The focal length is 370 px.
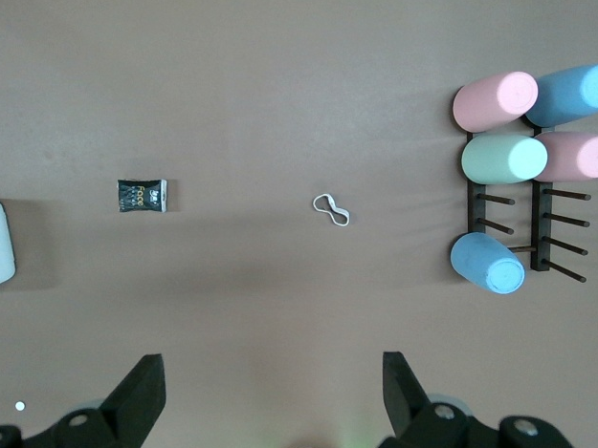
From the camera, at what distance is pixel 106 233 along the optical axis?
63.5 centimetres

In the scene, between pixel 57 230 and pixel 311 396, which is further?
pixel 311 396

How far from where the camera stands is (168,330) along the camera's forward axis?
66.8 cm

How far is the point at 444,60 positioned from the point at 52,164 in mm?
660

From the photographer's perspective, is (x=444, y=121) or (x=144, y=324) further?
(x=144, y=324)

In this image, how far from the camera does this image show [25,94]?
59.3cm

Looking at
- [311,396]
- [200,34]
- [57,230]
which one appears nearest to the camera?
[200,34]

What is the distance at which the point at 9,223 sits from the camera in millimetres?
631

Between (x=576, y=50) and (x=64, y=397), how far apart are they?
1.069 metres

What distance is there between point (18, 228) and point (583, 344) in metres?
1.020

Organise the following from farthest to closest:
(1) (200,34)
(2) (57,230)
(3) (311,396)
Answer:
1. (3) (311,396)
2. (2) (57,230)
3. (1) (200,34)

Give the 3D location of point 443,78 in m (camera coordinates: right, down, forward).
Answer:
(0.228, -0.230, 0.581)

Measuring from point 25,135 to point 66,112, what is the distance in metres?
0.081

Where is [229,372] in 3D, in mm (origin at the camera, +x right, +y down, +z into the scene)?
(-129, 275, 682)

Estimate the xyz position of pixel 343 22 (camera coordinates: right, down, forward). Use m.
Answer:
(0.069, -0.312, 0.569)

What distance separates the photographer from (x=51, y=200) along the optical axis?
2.048ft

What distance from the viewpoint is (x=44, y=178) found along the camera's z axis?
0.618 metres

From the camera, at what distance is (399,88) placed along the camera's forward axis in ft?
1.928

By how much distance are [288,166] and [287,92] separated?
0.118 meters

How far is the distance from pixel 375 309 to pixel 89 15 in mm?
668

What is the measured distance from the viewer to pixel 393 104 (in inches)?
23.31

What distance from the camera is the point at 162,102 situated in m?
0.594

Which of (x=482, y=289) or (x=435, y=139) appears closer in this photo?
(x=435, y=139)
